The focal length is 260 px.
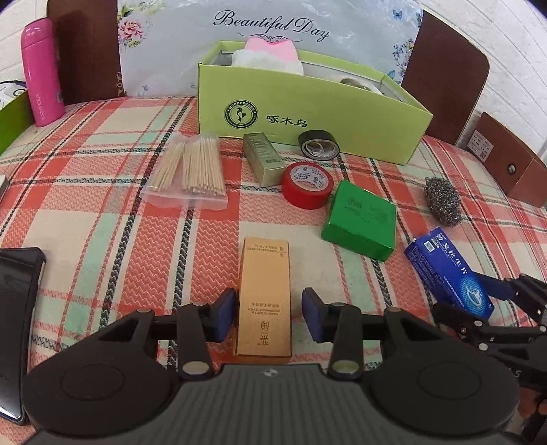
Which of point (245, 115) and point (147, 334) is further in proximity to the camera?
point (245, 115)

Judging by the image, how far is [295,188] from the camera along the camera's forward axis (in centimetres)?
22.0

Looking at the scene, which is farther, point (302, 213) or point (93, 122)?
point (93, 122)

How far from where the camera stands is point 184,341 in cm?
7.2

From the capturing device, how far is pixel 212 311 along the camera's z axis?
108mm

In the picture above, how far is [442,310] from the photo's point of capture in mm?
168

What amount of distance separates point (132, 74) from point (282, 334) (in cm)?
43.9

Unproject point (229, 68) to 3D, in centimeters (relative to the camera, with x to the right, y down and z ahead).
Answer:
(-3.9, -15.9, 20.9)

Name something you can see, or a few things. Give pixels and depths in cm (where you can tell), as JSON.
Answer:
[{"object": "tan carton", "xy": [265, 291], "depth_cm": 14.2}, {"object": "dark phone-like slab", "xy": [17, 308]}, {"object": "pink bottle", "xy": [41, 72]}, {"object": "red tape roll", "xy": [307, 185], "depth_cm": 22.2}, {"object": "small olive box", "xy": [263, 157], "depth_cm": 22.9}, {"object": "black tape roll", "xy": [318, 143], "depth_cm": 26.7}]

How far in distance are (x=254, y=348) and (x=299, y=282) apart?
7.2 cm

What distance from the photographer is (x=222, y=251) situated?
0.619 ft

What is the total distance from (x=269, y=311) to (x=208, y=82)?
0.221 m

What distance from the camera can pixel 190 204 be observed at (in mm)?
210

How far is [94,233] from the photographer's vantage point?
175 mm

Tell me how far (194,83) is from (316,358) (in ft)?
1.360

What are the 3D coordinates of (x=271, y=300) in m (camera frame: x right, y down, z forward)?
(0.001, 0.038, 0.139)

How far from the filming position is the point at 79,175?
0.684ft

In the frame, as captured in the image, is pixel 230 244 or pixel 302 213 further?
pixel 302 213
